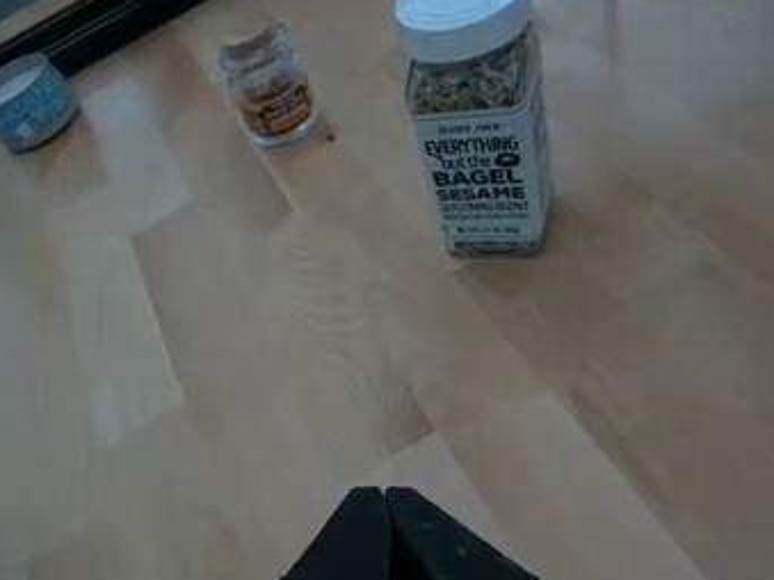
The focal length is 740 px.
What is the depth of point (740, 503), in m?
0.23
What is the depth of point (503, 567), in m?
0.08
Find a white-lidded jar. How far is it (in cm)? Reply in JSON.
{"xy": [462, 12], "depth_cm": 23.7}
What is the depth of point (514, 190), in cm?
28.4
